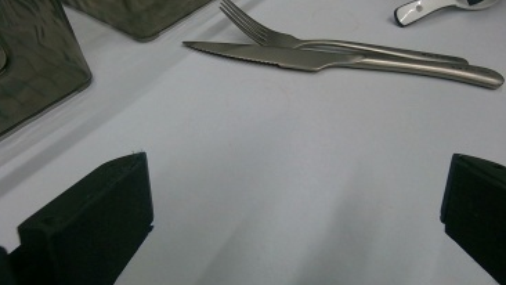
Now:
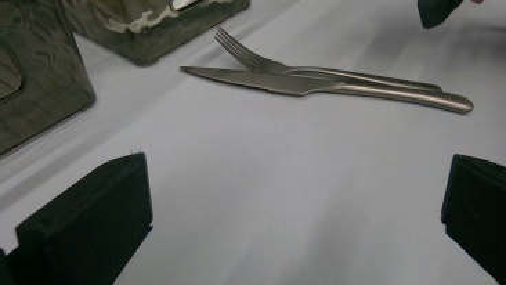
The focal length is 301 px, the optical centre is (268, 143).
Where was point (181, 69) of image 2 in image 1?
[184, 44]
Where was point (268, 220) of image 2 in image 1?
[283, 208]
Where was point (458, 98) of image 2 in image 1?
[487, 72]
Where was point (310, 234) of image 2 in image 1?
[328, 223]
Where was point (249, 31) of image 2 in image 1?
[257, 0]
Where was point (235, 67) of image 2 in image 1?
[243, 40]
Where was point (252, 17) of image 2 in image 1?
out of view
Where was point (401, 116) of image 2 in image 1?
[424, 93]
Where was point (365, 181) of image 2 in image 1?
[387, 165]
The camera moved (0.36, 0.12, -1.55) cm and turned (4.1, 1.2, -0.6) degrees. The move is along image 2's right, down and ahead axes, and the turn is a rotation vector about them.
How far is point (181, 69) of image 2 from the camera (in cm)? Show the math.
Match in image 1: (184, 44)
Lens distortion: small
With the camera's turn undone = (184, 44) rotated by (-4.1, -1.2, 0.6) degrees = (180, 66)
Shift in y = 66 - 69 = -3 px, too small to triangulate
Depth ≈ 23.4 cm
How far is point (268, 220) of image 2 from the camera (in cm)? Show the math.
Match in image 1: (283, 208)
Lens distortion: small
With the camera's turn undone = (283, 208) rotated by (-4.1, -1.2, 0.6) degrees = (276, 231)
Shift in y = 231 - 220 = 11 px
Pixels from centre = 231 - 143 = 88 px
Depth = (focal length × move down - pixels from centre × move ahead) / shift = (301 × 0.12 - 88 × (-1.55)) / 11 = (36.12 - (-136.4)) / 11 = 172.52 / 11 = 15.7 cm
